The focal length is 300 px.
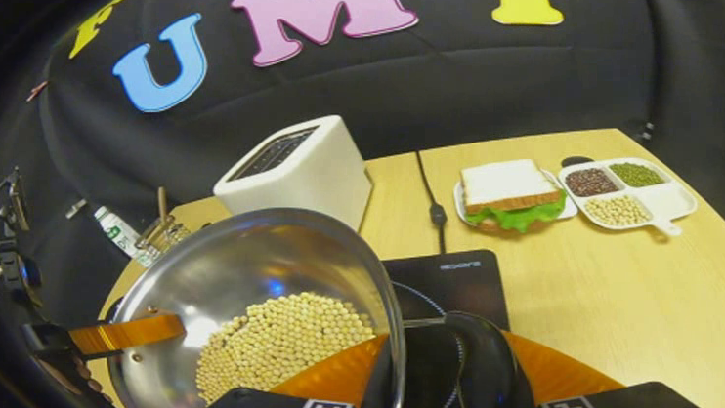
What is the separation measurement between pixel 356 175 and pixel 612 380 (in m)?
0.389

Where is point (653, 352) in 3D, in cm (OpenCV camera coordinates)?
(20.6, 12.2, 10.3)

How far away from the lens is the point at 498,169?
0.315 meters

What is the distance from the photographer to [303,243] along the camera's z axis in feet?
0.704

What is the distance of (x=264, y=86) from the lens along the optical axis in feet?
1.981

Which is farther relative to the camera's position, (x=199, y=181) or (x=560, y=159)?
(x=199, y=181)

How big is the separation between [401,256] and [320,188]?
121mm

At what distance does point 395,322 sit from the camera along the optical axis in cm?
11.5

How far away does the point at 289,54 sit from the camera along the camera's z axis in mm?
539

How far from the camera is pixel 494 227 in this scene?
28.2 cm

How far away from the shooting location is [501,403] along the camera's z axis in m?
0.068

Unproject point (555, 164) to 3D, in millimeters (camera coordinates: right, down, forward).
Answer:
(272, -74, 358)

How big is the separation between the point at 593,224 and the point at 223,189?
0.413 metres

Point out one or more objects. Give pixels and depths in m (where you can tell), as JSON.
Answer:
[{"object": "black induction cooktop", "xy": [450, 278], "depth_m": 0.224}, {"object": "cable", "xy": [436, 208]}, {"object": "pot", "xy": [244, 272], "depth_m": 0.241}, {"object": "sandwich plate", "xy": [512, 195], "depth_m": 0.267}]

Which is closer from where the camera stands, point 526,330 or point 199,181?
point 526,330

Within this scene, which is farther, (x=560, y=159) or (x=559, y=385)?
(x=560, y=159)

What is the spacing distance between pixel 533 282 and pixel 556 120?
532 mm

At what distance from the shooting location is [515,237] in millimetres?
268
